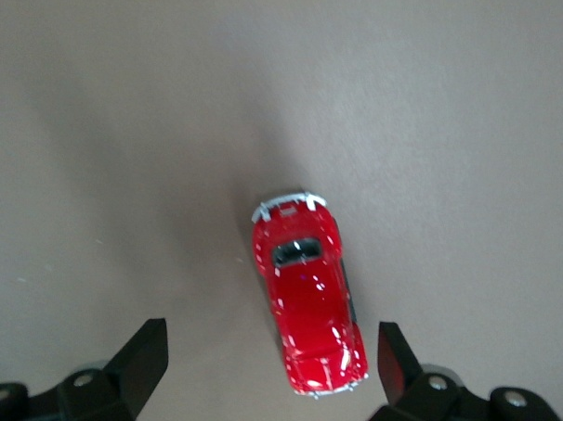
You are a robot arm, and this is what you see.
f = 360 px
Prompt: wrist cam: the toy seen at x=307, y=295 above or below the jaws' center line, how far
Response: Around 1.1cm up, I think.

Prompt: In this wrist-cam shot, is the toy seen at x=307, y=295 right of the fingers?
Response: Yes.

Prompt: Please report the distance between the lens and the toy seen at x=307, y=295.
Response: Estimated at 17.7cm.

